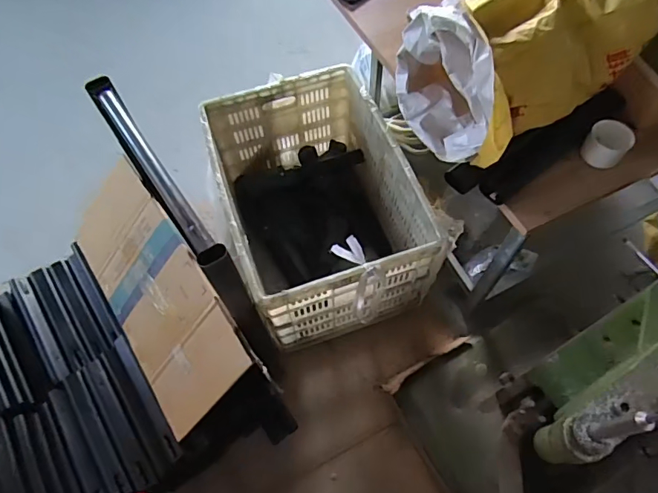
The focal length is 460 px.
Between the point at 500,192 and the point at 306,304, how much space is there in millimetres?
577

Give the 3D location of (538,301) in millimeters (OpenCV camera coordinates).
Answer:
(578, 151, 1276)

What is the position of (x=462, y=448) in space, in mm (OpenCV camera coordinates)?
(337, 512, 1167)

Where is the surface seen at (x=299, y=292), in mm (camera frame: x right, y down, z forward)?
(-69, 107, 1078)

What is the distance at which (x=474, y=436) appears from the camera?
1.16m

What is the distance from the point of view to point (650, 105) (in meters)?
0.76

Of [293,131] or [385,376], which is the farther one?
[293,131]

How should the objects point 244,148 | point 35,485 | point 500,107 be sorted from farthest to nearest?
point 244,148 → point 35,485 → point 500,107

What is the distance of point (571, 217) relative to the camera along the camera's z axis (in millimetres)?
1207

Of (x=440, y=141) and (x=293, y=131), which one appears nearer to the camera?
(x=440, y=141)

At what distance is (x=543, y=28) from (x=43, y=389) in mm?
1261

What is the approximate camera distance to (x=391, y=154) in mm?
1270

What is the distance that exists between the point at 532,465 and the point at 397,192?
77.3 centimetres

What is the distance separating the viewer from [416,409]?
125.7cm

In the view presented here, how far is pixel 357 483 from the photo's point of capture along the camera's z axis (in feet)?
4.00

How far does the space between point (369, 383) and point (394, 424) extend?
0.432 feet

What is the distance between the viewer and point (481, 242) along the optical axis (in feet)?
4.83

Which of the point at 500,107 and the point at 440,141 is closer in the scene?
the point at 500,107

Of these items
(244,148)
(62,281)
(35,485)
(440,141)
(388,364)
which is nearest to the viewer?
(440,141)

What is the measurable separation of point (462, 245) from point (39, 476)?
1.29m

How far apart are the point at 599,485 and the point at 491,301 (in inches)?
20.50

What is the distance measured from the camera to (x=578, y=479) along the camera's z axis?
1099 mm

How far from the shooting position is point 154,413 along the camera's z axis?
1.02 metres
